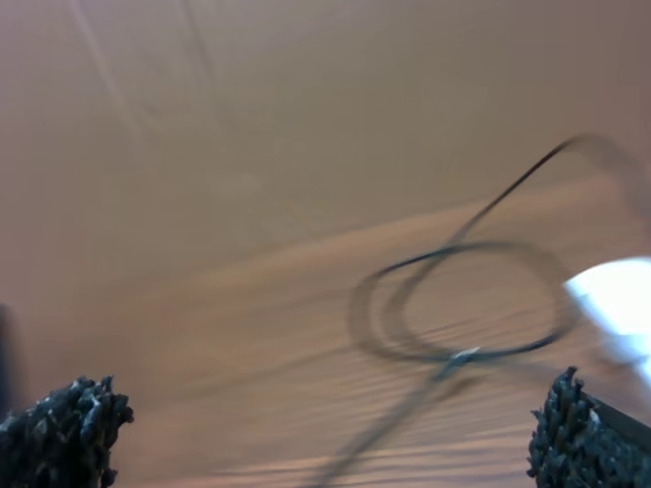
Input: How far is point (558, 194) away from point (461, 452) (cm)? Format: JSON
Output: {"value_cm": 39.6}
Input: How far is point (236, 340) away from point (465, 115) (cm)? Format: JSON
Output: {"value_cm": 39.6}
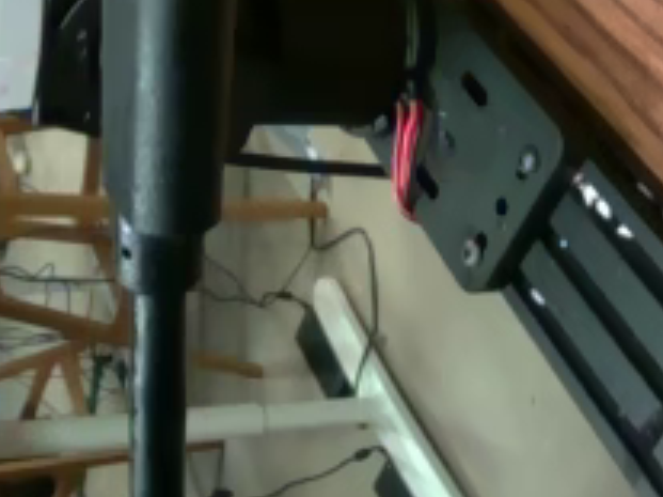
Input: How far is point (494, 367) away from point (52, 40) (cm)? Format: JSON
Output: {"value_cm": 156.5}
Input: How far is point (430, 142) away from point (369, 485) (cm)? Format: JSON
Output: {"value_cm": 186.4}
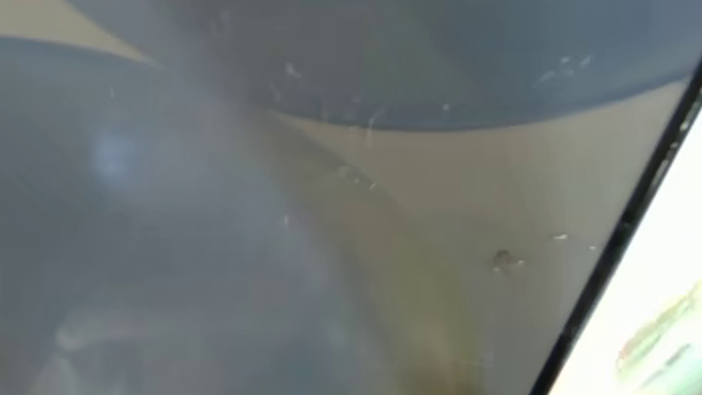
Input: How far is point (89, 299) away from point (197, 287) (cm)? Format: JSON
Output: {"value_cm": 1.1}
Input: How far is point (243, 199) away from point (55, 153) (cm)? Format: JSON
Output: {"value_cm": 1.8}
